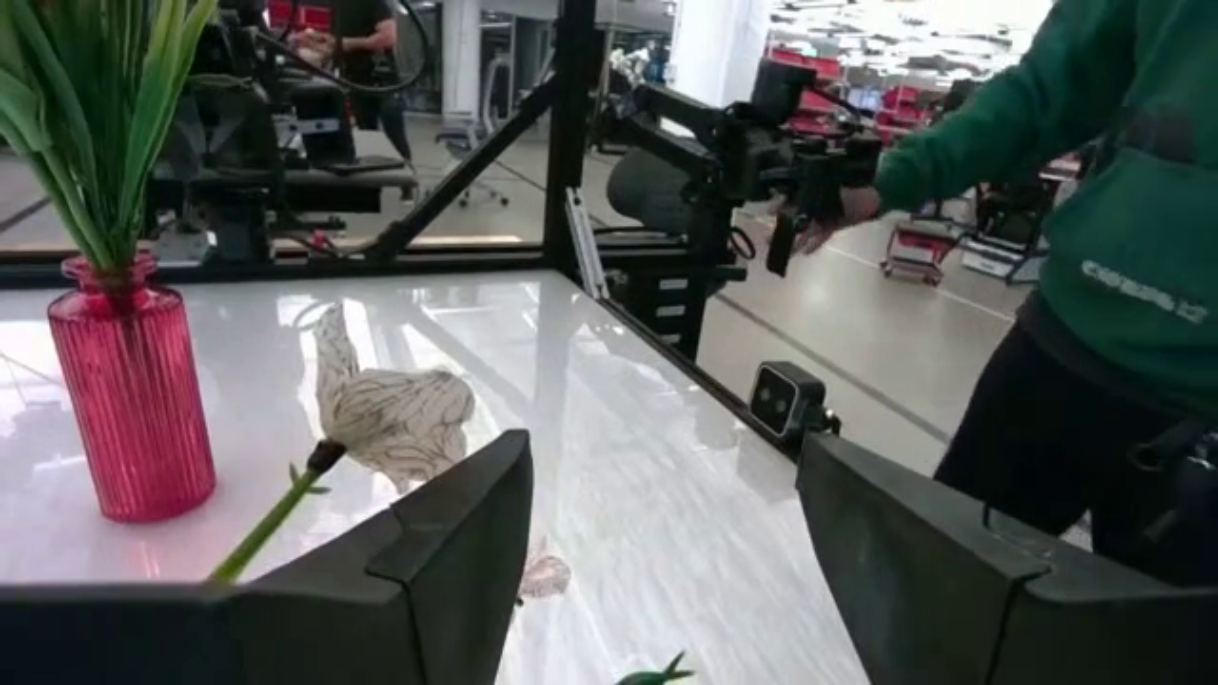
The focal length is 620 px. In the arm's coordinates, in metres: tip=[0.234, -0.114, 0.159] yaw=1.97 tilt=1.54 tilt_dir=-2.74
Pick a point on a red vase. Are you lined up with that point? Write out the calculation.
Red vase: pixel (120, 330)
Spot straight below the gripper: below the image
Error right in the image ~ -0.239 m
Error up in the image ~ 0.176 m
Image right, in the arm's axes = (cos(yaw), sin(yaw)) = (cos(1.97), sin(1.97)) = (-0.389, 0.921)
Image up, in the arm's axes = (-sin(yaw), cos(yaw)) = (-0.921, -0.389)
Move = error right * image right + error up * image up = -0.239 * (-0.389, 0.921) + 0.176 * (-0.921, -0.389) = (-0.069, -0.289) m
Goal = tip + move = (0.234, -0.114) + (-0.069, -0.289) = (0.165, -0.403) m
Length of the move = sqrt((-0.069)**2 + (-0.289)**2) = 0.297 m
Lined up (within 0.02 m)? 0.297 >= 0.02, so no
